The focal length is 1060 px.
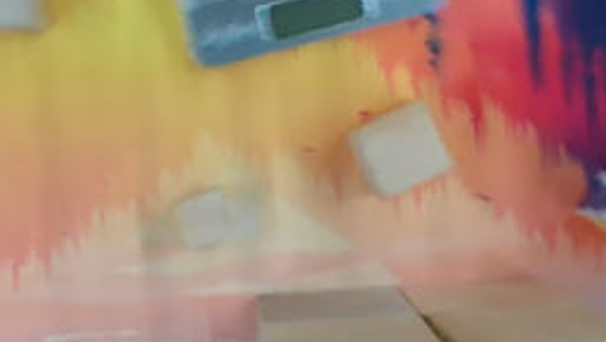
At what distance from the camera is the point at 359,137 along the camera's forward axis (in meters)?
0.425

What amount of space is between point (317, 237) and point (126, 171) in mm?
85

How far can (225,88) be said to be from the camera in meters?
0.443

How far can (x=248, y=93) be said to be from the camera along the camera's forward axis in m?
0.444

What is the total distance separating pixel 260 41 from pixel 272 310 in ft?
0.357

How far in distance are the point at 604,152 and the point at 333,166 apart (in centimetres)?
11.5

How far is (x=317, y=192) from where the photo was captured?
449mm

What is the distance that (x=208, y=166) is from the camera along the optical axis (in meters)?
0.445

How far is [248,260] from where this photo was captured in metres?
0.449

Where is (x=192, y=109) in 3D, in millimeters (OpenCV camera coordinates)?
(-46, -26, 443)

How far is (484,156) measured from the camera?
1.486ft

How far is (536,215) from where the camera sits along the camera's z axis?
0.456m

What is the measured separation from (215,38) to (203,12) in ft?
0.038

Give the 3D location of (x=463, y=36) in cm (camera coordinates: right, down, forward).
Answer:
(6.8, -5.7, 44.9)

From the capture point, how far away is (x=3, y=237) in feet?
1.448

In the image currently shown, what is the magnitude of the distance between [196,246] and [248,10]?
100 millimetres

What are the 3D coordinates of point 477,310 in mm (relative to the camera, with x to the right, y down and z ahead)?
(64, 51, 396)

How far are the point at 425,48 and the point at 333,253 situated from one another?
95mm
